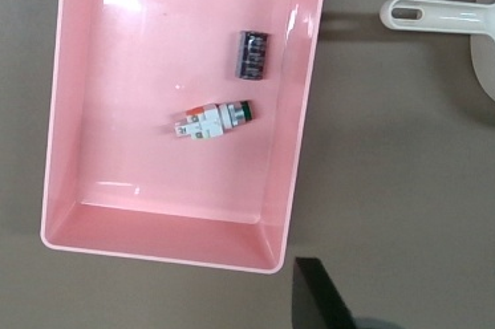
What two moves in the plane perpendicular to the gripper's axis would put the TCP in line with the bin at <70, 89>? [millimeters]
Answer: Left: 98 mm, up: 33 mm
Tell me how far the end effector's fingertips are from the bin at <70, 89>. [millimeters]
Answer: About 391 mm
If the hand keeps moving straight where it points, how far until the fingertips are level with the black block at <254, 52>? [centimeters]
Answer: About 39.6 cm
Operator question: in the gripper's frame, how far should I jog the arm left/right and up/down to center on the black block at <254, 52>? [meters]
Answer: Right: 0.095 m, up: 0.072 m
